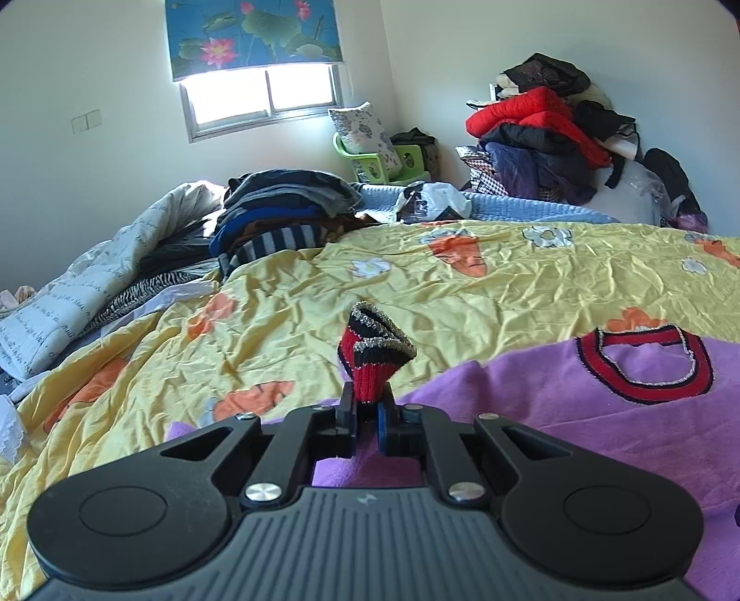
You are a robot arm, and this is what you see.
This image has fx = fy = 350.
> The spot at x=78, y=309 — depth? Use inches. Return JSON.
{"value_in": 22.6}
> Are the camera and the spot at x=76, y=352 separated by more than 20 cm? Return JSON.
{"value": true}
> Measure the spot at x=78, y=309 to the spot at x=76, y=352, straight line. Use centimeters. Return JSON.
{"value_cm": 28.9}
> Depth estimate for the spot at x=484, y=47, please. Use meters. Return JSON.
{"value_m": 1.737}
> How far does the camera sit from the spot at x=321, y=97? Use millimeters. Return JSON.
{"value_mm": 2116}
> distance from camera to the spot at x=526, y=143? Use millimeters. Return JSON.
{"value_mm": 1251}
